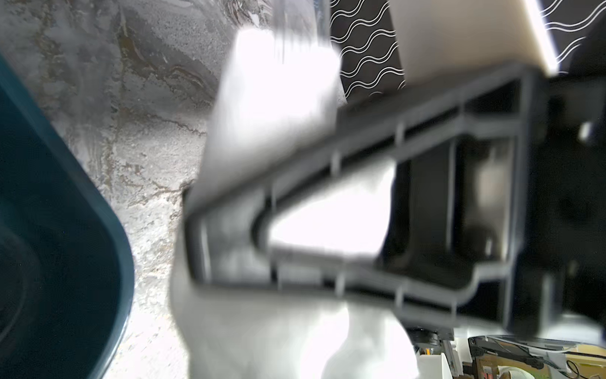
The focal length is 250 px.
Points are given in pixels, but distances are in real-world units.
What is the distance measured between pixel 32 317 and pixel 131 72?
151 millimetres

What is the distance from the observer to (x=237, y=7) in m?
0.30

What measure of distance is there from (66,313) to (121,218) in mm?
60

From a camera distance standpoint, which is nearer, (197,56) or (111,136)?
(111,136)

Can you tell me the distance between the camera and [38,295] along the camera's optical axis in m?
0.13

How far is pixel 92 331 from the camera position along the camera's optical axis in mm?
105

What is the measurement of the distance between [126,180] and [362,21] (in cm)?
60.7

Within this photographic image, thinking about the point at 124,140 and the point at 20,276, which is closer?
the point at 20,276

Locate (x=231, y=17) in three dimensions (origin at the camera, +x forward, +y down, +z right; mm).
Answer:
(288, -190, -83)

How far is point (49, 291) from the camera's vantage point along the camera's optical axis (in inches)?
4.97

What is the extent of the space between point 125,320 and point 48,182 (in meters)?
0.06

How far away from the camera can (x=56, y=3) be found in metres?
0.15

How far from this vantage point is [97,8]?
0.17 m

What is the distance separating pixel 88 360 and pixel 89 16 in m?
0.19

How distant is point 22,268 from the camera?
0.12 m

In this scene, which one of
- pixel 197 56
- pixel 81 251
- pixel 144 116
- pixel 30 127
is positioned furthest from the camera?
pixel 197 56

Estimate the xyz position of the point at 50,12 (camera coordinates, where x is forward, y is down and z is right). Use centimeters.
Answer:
(14.9, -10.0, -15.3)

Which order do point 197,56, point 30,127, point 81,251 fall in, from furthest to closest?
point 197,56 → point 81,251 → point 30,127

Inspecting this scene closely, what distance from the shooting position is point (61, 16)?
153 millimetres

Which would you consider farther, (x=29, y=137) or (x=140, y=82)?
(x=140, y=82)

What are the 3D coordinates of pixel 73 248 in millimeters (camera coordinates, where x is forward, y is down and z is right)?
(117, 25, -105)

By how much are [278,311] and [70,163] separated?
0.10m

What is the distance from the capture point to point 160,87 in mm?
202
